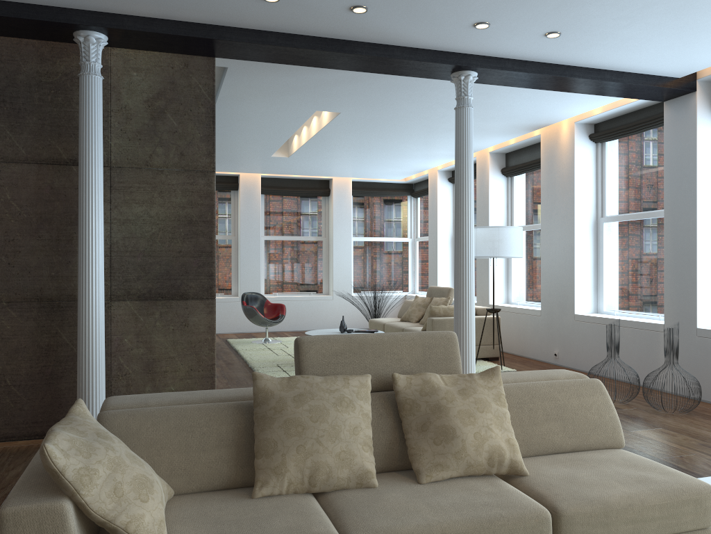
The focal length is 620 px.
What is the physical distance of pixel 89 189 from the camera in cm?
431

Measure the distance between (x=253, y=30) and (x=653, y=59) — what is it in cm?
334

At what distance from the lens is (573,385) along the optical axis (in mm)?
3021

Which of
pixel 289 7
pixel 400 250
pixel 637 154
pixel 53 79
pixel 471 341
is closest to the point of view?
pixel 289 7

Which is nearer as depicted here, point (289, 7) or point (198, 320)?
point (289, 7)

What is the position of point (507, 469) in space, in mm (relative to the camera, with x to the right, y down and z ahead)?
(625, 834, 2536)

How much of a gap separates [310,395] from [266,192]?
32.3ft

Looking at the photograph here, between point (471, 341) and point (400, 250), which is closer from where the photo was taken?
point (471, 341)

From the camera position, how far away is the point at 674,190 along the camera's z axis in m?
6.02

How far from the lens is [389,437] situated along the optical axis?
2.63 m

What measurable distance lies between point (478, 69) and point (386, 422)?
3.51 metres

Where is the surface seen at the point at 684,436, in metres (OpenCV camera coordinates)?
(2.43, 1.25, 4.54)

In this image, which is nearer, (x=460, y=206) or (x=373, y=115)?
(x=460, y=206)

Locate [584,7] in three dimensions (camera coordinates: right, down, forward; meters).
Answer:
(1.55, -1.75, 4.15)

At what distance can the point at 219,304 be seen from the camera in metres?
11.5

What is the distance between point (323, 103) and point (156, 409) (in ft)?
15.6

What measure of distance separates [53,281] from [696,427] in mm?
4993

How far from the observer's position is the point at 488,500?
2.29 meters

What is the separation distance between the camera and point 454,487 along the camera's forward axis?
2408mm

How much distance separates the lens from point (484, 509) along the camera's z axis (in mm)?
2218

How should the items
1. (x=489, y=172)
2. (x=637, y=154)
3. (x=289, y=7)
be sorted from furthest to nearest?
(x=489, y=172), (x=637, y=154), (x=289, y=7)

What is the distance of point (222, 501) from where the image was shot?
89.1 inches

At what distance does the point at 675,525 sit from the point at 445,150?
24.3 ft
